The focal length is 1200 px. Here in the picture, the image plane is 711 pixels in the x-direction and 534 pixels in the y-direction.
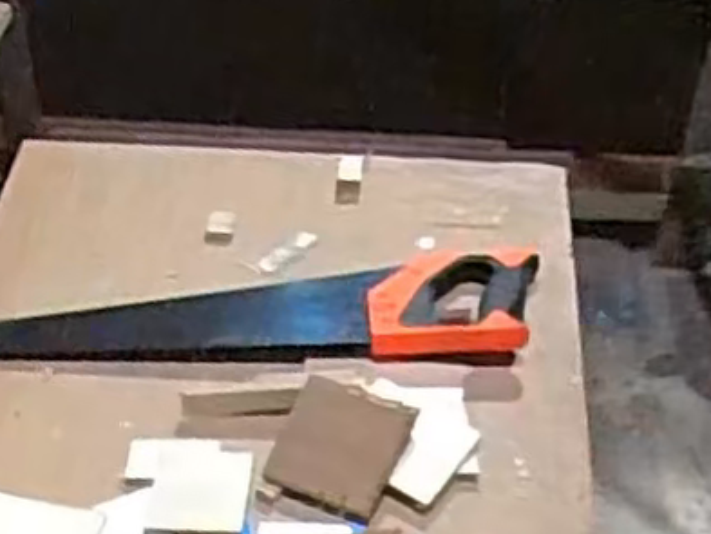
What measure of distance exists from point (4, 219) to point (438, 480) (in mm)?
466

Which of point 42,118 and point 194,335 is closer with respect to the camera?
point 194,335

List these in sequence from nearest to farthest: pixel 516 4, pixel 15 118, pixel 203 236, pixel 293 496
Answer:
1. pixel 293 496
2. pixel 203 236
3. pixel 516 4
4. pixel 15 118

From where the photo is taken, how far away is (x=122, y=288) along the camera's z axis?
1.005 m

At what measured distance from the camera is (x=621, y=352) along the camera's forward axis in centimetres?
203.8

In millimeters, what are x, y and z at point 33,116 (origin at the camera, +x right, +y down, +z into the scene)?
(-592, -277, 2173)

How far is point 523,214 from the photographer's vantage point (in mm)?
1087

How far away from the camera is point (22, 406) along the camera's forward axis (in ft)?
3.011

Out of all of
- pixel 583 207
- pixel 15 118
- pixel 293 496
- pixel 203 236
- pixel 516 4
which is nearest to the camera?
pixel 293 496

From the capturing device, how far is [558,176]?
1141 mm

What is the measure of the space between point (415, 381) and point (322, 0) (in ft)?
3.864

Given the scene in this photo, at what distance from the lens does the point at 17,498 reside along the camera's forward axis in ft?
2.761

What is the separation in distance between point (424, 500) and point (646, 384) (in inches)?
47.46

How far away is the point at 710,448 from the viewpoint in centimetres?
190.1

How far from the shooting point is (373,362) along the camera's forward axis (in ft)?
3.109

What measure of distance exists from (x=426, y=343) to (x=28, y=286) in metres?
0.339

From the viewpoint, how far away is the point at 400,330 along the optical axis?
36.69 inches

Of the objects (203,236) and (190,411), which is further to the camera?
(203,236)

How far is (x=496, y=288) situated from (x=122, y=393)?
0.318 meters

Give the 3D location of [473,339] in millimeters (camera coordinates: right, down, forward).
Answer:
(90, 56, 937)

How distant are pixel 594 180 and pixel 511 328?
3.893ft

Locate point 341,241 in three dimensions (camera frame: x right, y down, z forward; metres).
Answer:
(-0.013, -0.022, 1.063)
